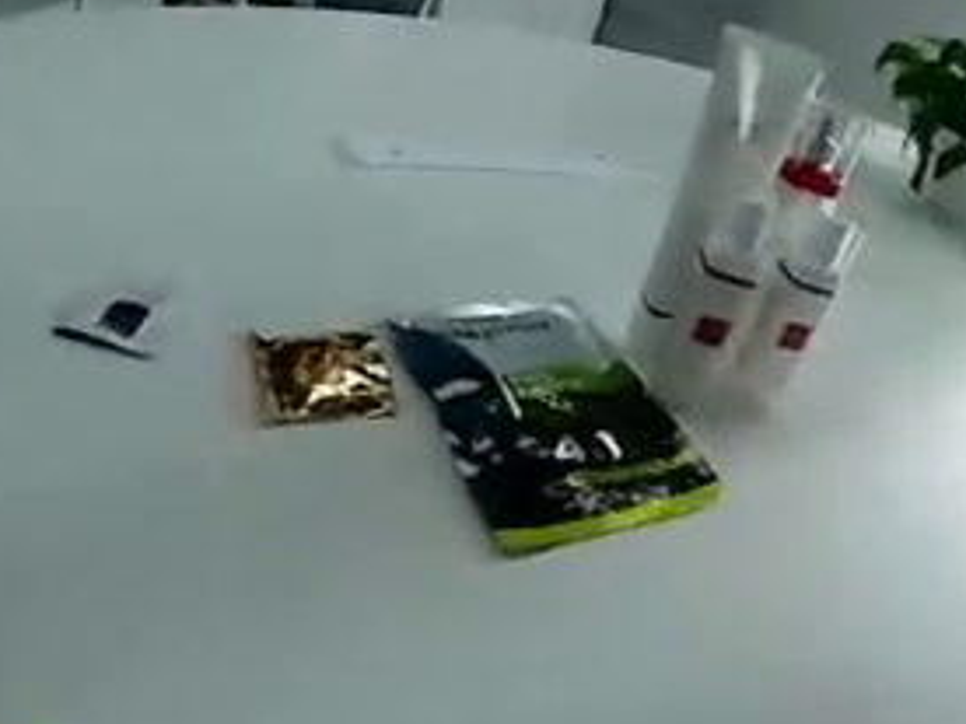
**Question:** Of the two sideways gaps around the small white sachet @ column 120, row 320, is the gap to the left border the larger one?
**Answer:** No.

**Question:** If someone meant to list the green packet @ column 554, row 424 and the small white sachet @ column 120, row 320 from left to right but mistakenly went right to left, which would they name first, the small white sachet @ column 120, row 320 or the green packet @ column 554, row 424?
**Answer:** The green packet.

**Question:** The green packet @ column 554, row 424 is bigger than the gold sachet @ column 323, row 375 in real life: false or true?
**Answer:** True.

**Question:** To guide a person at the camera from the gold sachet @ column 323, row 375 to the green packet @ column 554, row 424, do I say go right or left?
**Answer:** Right.

